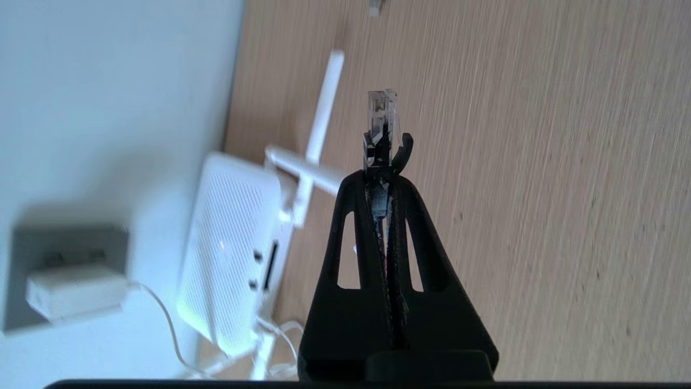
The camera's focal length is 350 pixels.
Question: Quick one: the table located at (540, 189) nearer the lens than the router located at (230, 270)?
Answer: Yes.

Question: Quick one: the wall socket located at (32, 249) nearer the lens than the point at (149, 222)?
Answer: Yes.

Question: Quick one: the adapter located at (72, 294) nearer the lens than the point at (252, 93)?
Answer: Yes.

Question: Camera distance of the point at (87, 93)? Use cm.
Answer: About 31.6 cm from the camera.

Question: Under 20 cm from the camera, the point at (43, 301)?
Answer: No.

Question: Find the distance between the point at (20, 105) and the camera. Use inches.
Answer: Roughly 11.0 in from the viewpoint.

